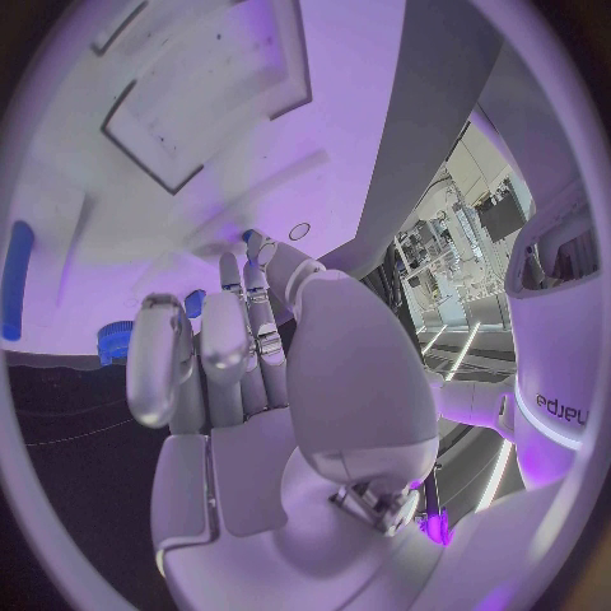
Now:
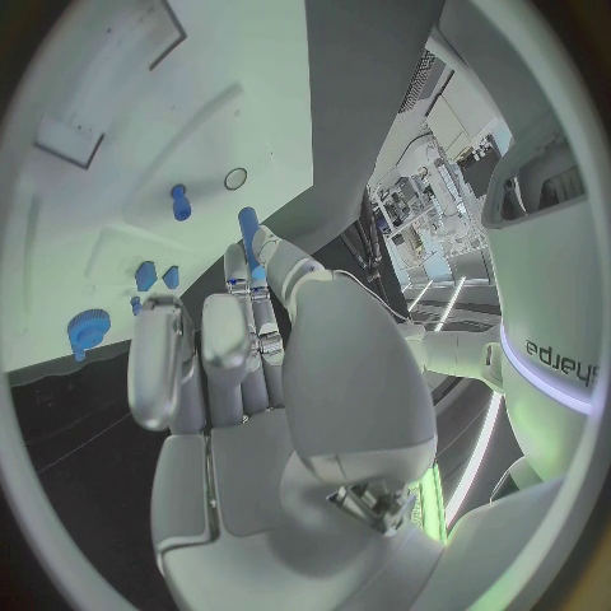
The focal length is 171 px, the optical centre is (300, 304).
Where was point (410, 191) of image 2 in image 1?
[428, 234]
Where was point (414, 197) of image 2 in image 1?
[431, 241]
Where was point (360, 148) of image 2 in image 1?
[399, 207]
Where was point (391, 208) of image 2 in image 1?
[408, 250]
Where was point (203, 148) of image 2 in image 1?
[281, 201]
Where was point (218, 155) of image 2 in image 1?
[291, 209]
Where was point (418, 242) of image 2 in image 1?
[434, 286]
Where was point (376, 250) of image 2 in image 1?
[397, 295]
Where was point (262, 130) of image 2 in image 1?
[331, 192]
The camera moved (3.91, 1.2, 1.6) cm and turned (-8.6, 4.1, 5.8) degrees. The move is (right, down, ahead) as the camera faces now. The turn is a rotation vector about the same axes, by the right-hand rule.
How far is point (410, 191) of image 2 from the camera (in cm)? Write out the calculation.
Match in image 1: (428, 234)
Lens distortion: too large to triangulate
Depth by eye ~ 270.9 cm
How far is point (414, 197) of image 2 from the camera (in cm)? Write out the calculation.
Match in image 1: (431, 241)
Lens distortion: too large to triangulate
Depth by eye ~ 269.6 cm
